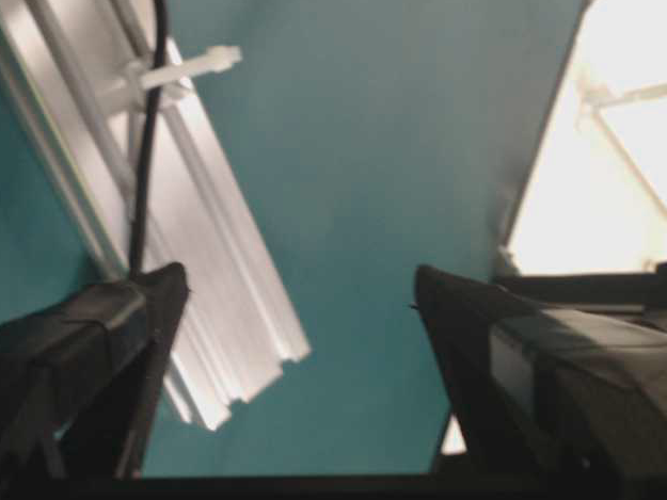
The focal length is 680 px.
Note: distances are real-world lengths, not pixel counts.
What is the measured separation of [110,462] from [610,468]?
83mm

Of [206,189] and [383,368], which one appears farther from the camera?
[383,368]

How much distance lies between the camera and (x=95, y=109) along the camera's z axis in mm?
240

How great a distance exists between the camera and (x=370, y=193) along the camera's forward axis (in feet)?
1.201

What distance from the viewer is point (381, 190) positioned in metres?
0.372

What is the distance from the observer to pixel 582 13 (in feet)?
1.749

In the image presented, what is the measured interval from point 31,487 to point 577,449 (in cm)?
7.2

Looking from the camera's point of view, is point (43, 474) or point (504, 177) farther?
point (504, 177)

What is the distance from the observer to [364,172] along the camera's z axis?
1.193 ft

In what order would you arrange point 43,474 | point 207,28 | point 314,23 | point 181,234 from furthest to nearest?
point 314,23 > point 207,28 > point 181,234 > point 43,474

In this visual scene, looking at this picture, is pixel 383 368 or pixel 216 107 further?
pixel 383 368

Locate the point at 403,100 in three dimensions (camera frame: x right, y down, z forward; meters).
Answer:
(0.040, -0.085, 0.388)

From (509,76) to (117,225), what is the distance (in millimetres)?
311

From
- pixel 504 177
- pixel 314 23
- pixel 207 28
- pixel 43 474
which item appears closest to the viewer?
pixel 43 474

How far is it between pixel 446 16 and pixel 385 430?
248 mm

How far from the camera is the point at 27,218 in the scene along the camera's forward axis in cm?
24.9

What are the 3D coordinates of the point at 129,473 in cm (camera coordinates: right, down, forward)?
(-3.7, 4.1, 12.2)

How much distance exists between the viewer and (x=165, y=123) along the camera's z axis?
260 mm

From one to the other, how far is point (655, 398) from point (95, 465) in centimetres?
9.2

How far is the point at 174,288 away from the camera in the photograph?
14.9cm

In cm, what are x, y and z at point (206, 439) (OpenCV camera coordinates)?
(-5.4, 8.2, 29.1)

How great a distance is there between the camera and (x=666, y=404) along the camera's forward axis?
0.091m

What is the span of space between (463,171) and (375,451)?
0.177 meters
